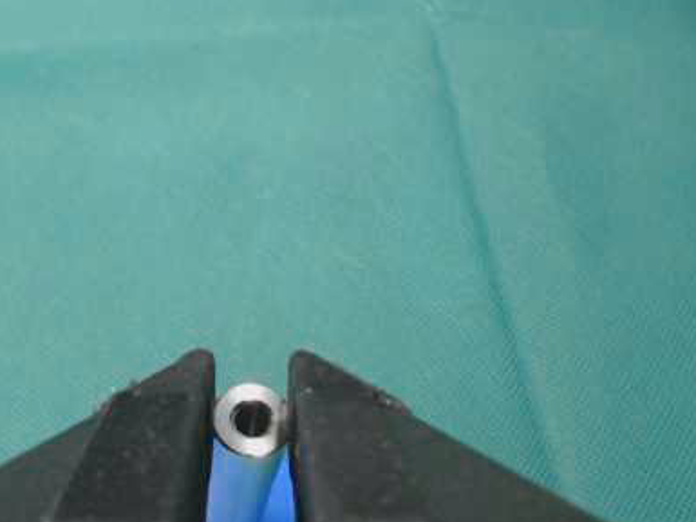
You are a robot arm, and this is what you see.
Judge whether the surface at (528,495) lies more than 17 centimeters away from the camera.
no
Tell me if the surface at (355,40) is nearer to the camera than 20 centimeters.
no
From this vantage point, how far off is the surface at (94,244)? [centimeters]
29 centimeters
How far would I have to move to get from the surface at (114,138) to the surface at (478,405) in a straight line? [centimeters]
12 centimeters
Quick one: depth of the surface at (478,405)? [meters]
0.28 meters
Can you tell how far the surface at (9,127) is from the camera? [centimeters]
31 centimeters
